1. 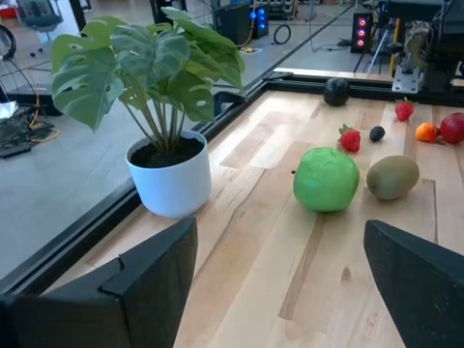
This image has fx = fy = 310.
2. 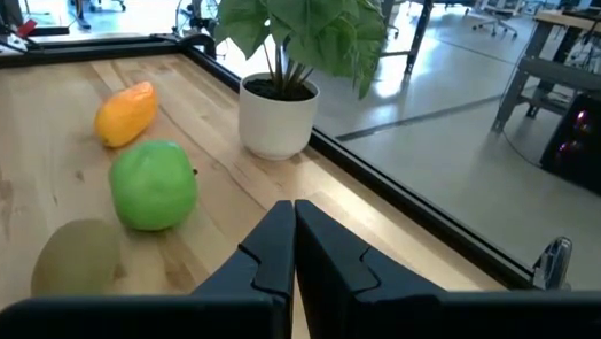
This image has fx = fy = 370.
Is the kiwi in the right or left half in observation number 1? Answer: right
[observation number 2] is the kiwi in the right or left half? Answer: left
